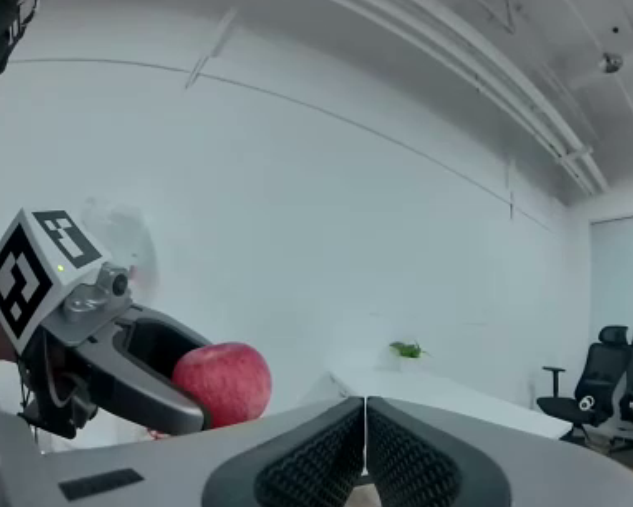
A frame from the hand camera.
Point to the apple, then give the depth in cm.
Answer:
<222, 383>, 17 cm
